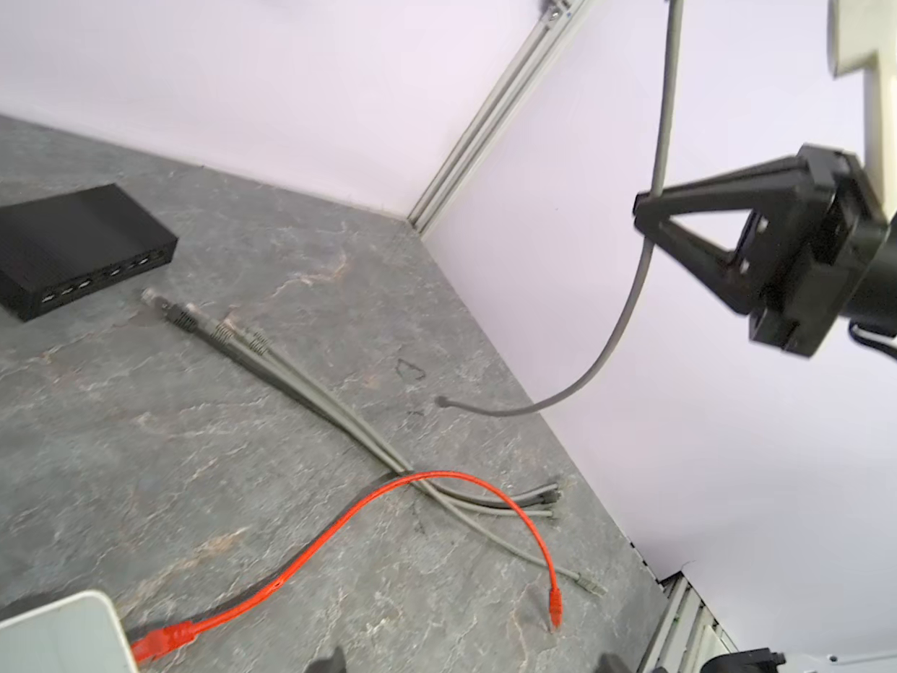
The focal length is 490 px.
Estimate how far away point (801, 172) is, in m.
0.236
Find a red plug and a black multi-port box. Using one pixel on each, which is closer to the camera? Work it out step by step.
Red plug: at (173, 637), depth ≈ 27.0 cm
Black multi-port box: at (39, 251), depth ≈ 33.5 cm
Comparison: 27.0 < 33.5
Closer to the camera: red plug
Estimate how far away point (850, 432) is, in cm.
61.4
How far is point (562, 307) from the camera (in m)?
0.786
